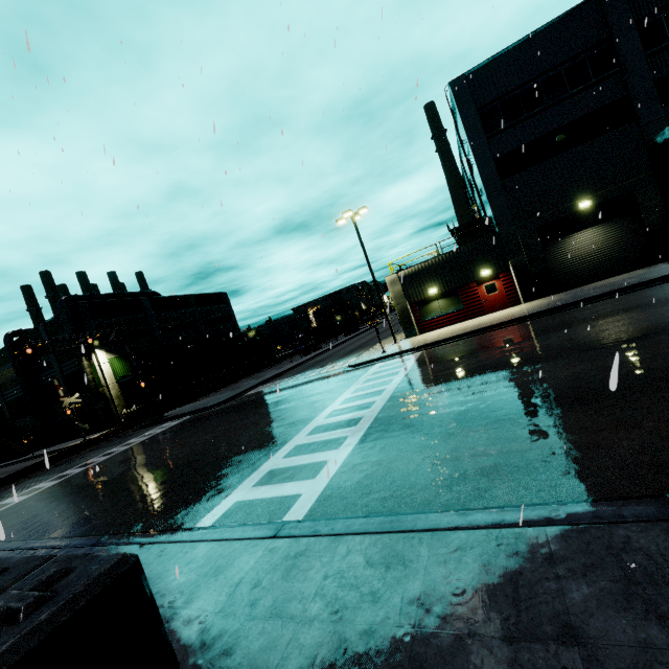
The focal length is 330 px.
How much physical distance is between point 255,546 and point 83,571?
3.44 m

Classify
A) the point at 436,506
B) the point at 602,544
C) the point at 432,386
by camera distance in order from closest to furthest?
the point at 602,544 < the point at 436,506 < the point at 432,386

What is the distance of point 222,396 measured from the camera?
30828mm

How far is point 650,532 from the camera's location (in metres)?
3.14

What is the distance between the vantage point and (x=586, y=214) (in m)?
20.2

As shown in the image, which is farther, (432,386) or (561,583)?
(432,386)

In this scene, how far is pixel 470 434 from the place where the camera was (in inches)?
274

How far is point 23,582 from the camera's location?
2363mm

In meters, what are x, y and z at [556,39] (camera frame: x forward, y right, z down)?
(19.11, 12.69, -16.87)

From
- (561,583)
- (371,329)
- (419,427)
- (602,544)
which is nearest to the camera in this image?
(561,583)

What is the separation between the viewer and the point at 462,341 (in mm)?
17719

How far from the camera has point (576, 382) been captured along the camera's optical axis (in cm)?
768

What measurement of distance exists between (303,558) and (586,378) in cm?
723

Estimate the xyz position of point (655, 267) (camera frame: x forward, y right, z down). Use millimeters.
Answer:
(17938, 17237, -3616)

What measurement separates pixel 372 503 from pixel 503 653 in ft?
10.6

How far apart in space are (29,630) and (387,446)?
6724mm

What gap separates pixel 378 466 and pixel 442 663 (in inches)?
169

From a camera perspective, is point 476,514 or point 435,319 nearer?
point 476,514

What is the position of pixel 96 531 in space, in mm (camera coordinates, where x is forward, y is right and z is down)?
(8906, -6332, 5246)

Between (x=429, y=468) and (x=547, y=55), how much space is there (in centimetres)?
2517

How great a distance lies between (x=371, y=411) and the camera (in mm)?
10984

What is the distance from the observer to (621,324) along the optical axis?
35.6ft

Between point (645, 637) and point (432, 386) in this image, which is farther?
point (432, 386)
